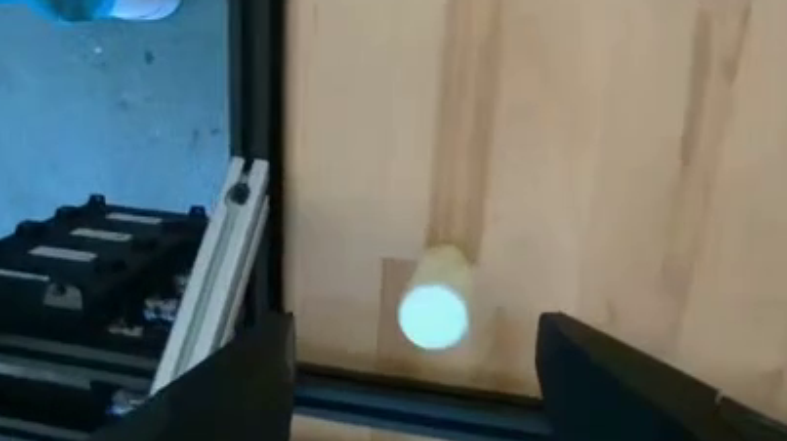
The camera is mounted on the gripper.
(1) Is the black frame rail at (x=258, y=114) left or right of the robot hand? Use a full sentence.
Solution: Aligning the TCP with the black frame rail at (x=258, y=114) requires a shift to the left.
(2) In the left-right direction, how far is the white-capped bottle at (x=430, y=313) from the fingers? Use a full sentence.
Solution: In the left-right direction, the white-capped bottle at (x=430, y=313) is displaced from the claw by 13 millimeters to the right.
(3) distance camera the white-capped bottle at (x=430, y=313)
Use a full sentence.
Solution: The depth at the white-capped bottle at (x=430, y=313) is 243 millimeters.
(4) How far forward, along the gripper's axis, is the black frame rail at (x=258, y=114) from the tips of the jaws? Use a full sentence.
Solution: Moving straight along its axis, the tool tip reaches the level of the black frame rail at (x=258, y=114) after 202 millimeters.
